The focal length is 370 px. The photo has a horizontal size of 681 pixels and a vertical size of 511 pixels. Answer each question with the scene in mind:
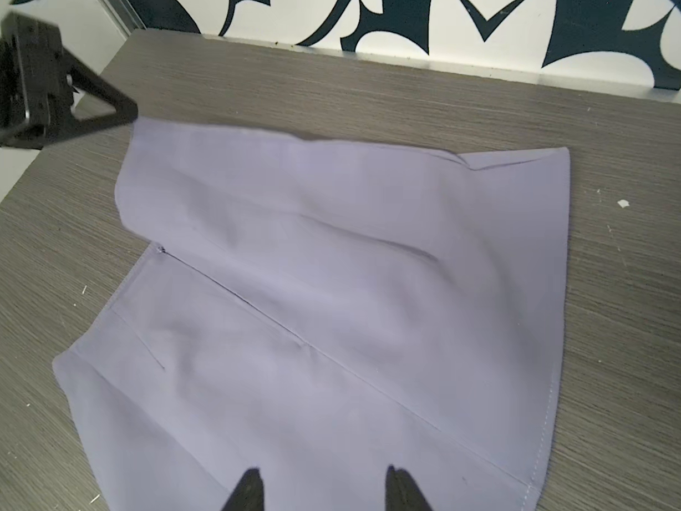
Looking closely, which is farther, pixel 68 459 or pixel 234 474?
pixel 68 459

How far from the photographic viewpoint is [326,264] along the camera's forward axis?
0.353 metres

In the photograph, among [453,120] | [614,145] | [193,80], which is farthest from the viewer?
[193,80]

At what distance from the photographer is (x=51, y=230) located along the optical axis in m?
0.486

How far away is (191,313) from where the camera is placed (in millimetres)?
369

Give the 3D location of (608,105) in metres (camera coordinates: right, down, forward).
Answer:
(0.246, -0.128, 0.354)

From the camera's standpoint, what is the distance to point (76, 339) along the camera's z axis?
0.397 meters

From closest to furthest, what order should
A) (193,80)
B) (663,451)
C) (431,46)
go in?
(663,451), (431,46), (193,80)

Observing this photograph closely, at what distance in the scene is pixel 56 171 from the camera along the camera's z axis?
1.791ft

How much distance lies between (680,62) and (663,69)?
0.012m

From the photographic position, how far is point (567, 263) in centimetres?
30.0

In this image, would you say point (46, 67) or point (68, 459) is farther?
point (68, 459)

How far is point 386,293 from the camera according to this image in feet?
1.065

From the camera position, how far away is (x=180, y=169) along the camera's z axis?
0.475 m

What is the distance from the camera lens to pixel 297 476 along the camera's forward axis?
278mm

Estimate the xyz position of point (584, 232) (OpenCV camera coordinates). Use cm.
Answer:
(19.7, -1.7, 30.8)

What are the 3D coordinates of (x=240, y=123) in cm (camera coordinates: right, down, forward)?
(-13.0, -15.8, 48.5)

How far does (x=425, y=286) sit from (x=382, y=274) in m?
0.039

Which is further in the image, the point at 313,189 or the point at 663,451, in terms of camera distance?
the point at 313,189

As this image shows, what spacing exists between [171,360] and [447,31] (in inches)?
17.23

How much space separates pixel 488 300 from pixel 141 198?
41.8 cm

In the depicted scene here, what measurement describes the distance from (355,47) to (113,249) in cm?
38.7

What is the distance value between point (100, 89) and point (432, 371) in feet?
1.102
